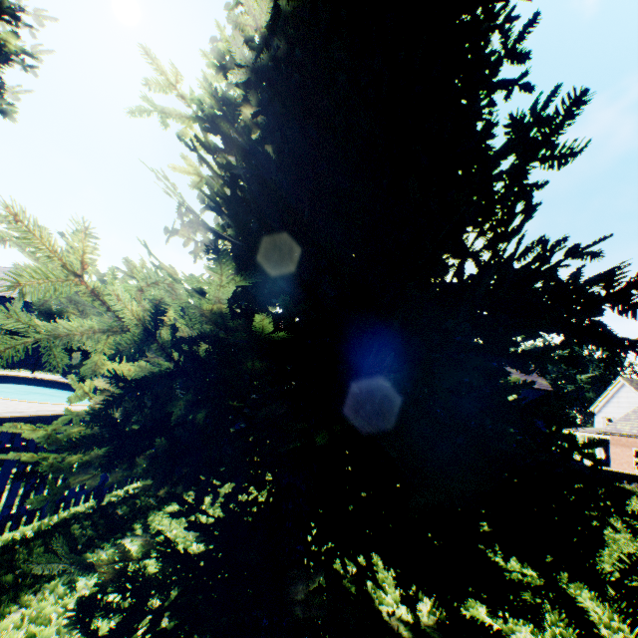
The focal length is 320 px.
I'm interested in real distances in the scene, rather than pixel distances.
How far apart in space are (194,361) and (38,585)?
11.4 ft

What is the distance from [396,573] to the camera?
223 cm

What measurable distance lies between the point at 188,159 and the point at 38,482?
10.5ft

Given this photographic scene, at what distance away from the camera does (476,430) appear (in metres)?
2.18

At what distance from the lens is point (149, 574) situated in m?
1.75

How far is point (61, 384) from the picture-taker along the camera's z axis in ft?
84.3

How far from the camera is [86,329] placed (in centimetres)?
149

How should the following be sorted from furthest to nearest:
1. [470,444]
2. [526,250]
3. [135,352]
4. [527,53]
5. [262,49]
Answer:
[527,53]
[262,49]
[470,444]
[135,352]
[526,250]

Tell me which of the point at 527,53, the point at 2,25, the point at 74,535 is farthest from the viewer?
the point at 2,25

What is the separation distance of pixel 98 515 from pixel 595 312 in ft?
21.2

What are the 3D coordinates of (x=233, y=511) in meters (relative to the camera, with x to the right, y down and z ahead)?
(-0.66, 1.49, 2.47)

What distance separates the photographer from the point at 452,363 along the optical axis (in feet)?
6.40

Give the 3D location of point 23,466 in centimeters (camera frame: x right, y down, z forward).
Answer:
(-358, 178, 387)

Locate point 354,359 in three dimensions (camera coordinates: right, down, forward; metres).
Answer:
(0.30, 0.34, 2.67)

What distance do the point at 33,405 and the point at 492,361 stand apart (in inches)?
661

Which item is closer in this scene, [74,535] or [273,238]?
[273,238]

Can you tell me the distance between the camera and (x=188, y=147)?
3.04m

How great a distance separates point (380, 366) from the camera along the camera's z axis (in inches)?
104

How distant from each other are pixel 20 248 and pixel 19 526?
4164 mm

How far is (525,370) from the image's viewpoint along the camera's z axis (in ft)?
6.88

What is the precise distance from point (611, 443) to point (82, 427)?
3465 cm

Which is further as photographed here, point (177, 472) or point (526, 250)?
point (177, 472)

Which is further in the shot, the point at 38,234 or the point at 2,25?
the point at 2,25
